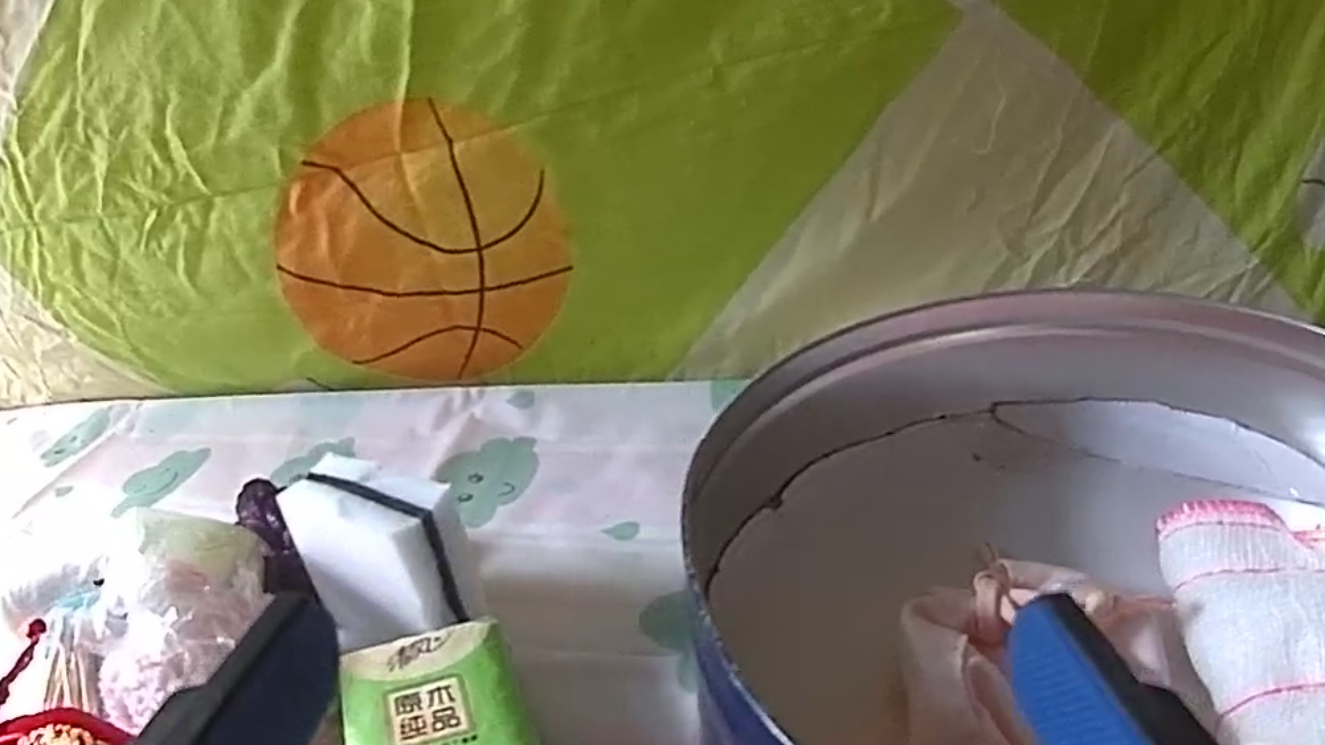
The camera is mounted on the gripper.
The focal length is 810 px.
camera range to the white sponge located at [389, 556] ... 22 cm
